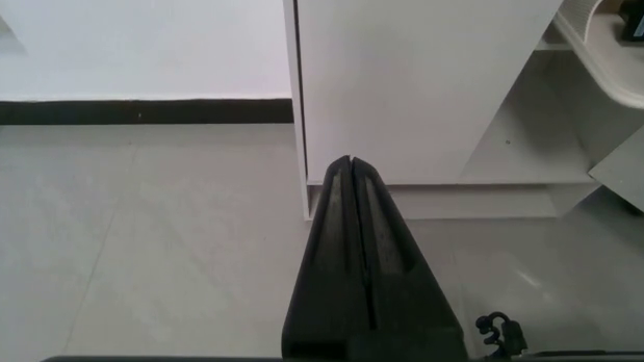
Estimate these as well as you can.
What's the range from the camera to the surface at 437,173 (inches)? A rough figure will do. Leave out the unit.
19
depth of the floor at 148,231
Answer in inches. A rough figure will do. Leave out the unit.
23
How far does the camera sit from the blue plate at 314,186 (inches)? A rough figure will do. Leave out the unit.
Not in view
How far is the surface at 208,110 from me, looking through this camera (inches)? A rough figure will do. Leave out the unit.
28
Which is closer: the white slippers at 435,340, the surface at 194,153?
Can't see any white slippers
